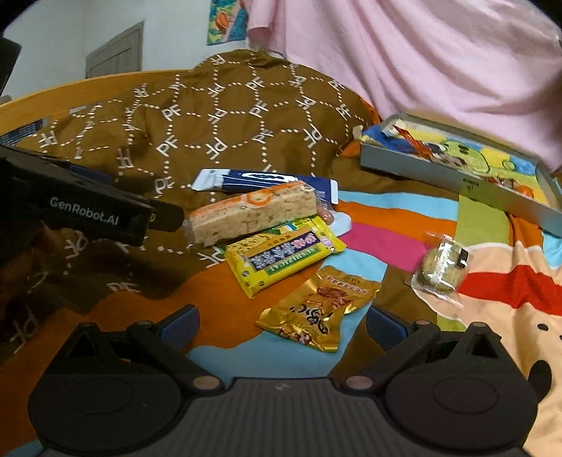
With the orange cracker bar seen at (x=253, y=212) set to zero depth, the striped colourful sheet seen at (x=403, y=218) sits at 4 cm.
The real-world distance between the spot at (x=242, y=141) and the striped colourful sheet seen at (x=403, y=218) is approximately 25 cm.
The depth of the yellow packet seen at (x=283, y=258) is 24 cm.
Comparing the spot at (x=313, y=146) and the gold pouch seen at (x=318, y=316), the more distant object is the spot at (x=313, y=146).
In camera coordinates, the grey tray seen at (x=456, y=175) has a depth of 28 cm.
